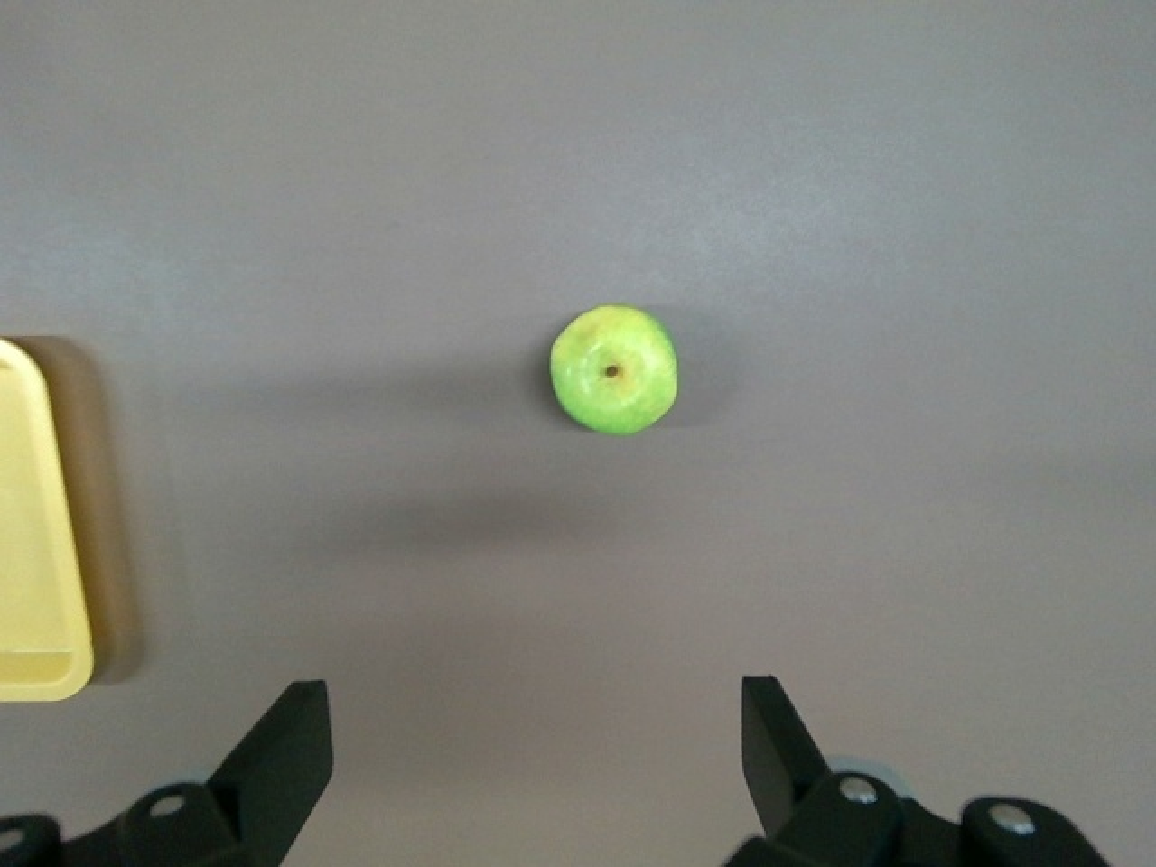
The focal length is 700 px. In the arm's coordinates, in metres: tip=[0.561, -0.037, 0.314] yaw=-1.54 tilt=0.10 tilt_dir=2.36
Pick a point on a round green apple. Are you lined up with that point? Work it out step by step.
Round green apple: pixel (611, 360)
Spot straight below the gripper: (595, 438)
Error right in the picture ≈ 0.013 m
Error up in the picture ≈ 0.058 m
Picture right, in the arm's axes = (cos(yaw), sin(yaw)) = (cos(-1.54), sin(-1.54)) = (0.031, -1.000)
Picture up, in the arm's axes = (-sin(yaw), cos(yaw)) = (1.000, 0.031)
Move = error right × picture right + error up × picture up = 0.013 × (0.031, -1.000) + 0.058 × (1.000, 0.031) = (0.058, -0.011) m
Goal = tip + move = (0.561, -0.037) + (0.058, -0.011) = (0.619, -0.048) m
Distance to move = √(0.058² + (-0.011)²) = 0.059 m
Lined up (within 0.02 m)? 0.059 ≥ 0.02, so no
